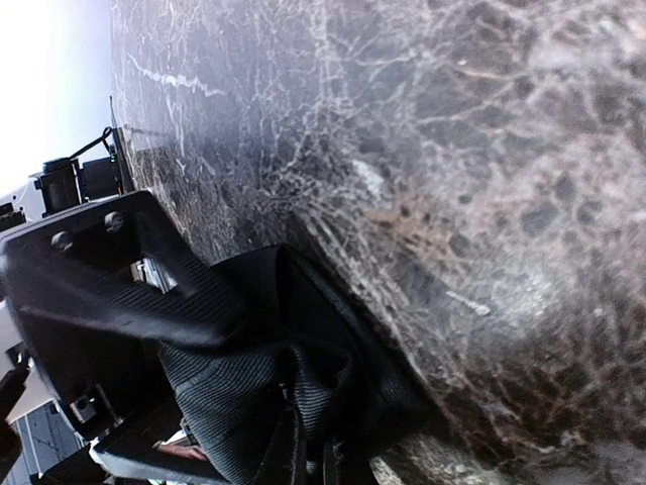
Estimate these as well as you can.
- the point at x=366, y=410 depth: 3.0 in
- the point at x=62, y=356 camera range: 4.1 in
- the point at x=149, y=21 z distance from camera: 7.3 in
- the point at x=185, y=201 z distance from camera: 7.3 in
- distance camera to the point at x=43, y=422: 142.0 in
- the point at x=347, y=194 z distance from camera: 2.8 in
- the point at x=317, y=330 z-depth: 3.5 in
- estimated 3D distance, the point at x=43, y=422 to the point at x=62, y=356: 232.9 in
